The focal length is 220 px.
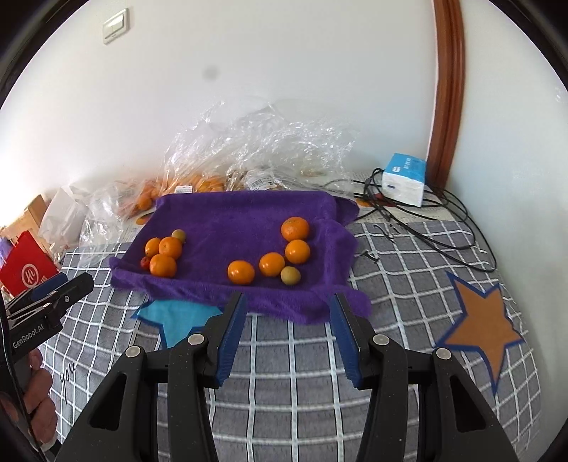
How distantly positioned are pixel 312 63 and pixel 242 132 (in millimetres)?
220

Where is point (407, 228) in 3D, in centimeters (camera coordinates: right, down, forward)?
(20.8, -2.4, 34.1)

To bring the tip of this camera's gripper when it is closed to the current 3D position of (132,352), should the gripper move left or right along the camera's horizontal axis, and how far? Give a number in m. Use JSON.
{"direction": "left", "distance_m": 0.061}

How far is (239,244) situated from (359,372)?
0.295 meters

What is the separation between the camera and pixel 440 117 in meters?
0.384

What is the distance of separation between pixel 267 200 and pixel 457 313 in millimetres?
356

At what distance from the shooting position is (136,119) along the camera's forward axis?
0.393 m

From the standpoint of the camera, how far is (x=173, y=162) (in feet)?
1.437

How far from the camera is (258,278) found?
0.943ft

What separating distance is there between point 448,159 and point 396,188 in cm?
23.9

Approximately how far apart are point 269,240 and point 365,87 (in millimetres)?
405

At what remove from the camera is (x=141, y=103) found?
36.7 centimetres

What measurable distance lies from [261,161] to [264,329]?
0.333 metres

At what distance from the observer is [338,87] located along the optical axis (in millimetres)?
387

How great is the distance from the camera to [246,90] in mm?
388

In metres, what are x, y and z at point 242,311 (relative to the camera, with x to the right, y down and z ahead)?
(-0.022, 0.033, 0.101)

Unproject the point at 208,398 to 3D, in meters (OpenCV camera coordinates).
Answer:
(-0.085, 0.165, 0.177)

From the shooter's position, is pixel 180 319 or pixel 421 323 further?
pixel 180 319

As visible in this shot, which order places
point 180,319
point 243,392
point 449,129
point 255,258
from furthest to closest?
point 449,129 > point 255,258 > point 180,319 > point 243,392

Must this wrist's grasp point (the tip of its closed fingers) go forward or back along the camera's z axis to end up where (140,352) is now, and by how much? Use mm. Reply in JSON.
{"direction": "back", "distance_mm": 68}

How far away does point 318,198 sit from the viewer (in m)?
0.365

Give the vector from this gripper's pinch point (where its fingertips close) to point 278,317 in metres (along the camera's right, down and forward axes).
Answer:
(-0.012, 0.053, 0.120)

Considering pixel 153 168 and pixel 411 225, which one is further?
pixel 153 168

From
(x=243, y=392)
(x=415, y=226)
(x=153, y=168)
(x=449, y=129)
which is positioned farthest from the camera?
(x=153, y=168)

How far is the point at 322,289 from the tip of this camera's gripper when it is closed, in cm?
10.5

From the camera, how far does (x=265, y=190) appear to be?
1.261 ft

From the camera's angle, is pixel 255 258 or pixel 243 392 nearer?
pixel 243 392
